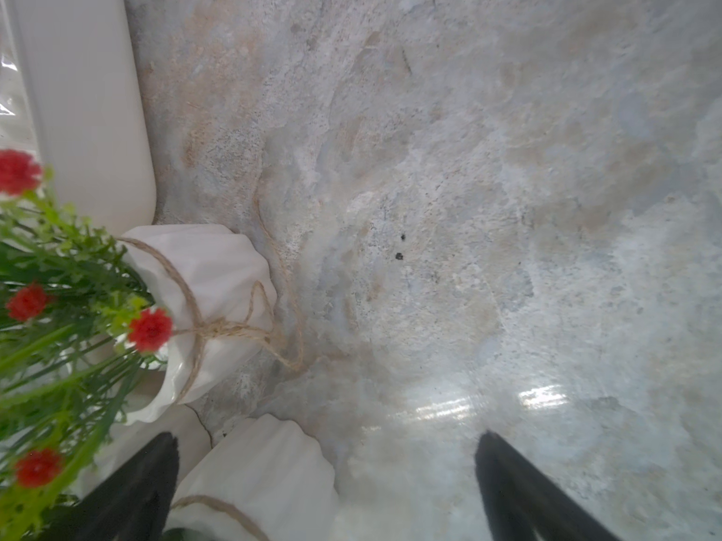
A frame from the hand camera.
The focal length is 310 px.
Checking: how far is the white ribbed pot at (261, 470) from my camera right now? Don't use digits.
one hundred eighty-two millimetres
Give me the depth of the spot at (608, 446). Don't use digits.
one hundred eighty-two millimetres
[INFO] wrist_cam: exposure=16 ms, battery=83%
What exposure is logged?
16 ms
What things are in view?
White pots, red flowers, green leaves, twine, a white rounded-edge object, gripper fingers
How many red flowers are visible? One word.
Four
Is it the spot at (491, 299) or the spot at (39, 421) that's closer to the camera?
the spot at (39, 421)
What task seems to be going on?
A gripper seems to be handling or arranging white pots with artificial-looking flowers.
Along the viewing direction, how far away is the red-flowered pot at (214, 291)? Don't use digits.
one hundred fifty-three millimetres
